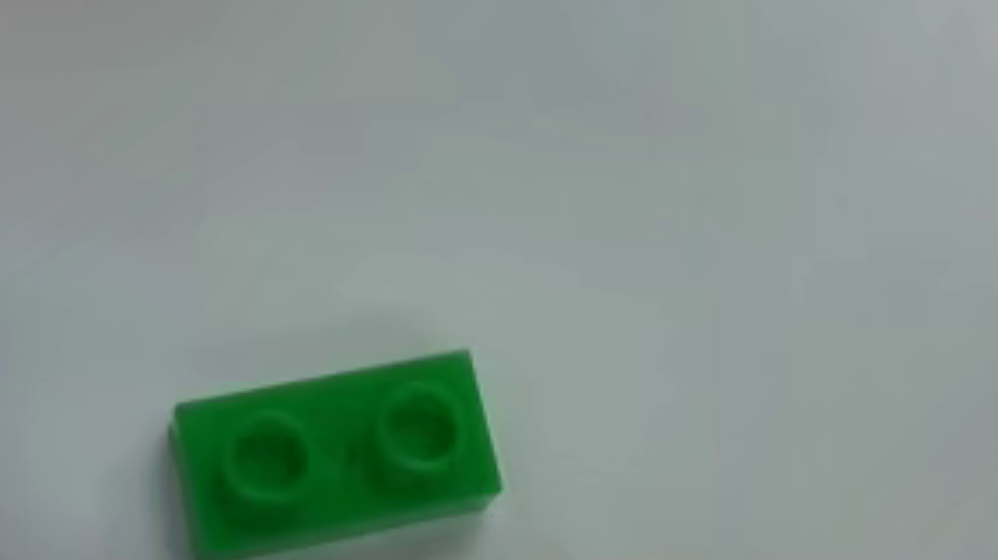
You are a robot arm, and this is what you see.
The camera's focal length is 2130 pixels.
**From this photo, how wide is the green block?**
1.6 cm

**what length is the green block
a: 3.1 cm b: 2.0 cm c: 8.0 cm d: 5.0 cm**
a

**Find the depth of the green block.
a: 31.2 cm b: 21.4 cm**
b

